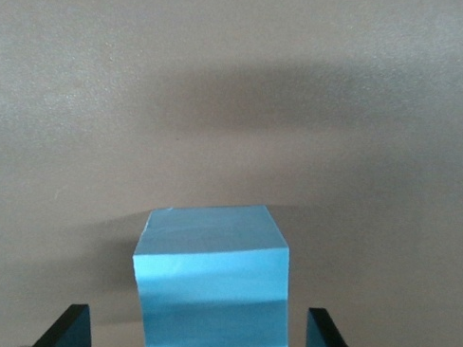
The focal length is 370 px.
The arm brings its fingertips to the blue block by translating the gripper 1 cm to the right, 4 cm up and 2 cm back.
